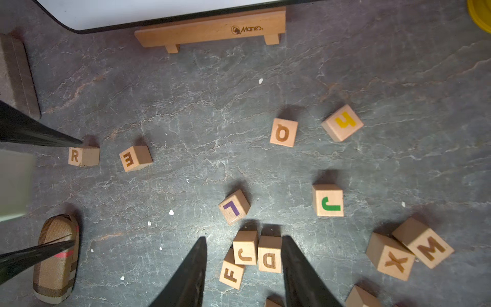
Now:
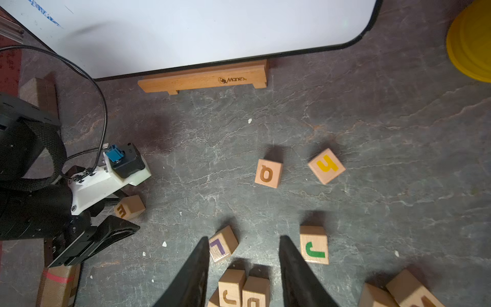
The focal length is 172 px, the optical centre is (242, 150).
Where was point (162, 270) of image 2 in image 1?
[170, 237]
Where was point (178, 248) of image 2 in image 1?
[186, 215]
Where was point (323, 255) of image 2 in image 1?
[338, 208]
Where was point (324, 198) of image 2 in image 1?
[337, 157]
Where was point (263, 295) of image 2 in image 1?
[279, 250]
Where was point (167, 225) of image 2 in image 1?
[173, 193]
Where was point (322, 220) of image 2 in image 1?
[335, 178]
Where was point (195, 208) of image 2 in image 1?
[203, 174]
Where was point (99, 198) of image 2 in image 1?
moved
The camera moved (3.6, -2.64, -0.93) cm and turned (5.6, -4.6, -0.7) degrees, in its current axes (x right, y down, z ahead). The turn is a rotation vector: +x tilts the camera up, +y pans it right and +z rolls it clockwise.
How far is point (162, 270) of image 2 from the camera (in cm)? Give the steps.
Same point in image 1: (170, 237)
Lens distortion: small, but non-square pixels can throw off triangulation
Depth by eye ~ 29.2 cm
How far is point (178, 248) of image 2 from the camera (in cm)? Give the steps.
Same point in image 1: (186, 215)
Lens distortion: small, but non-square pixels can throw off triangulation
Depth by eye ~ 28.5 cm
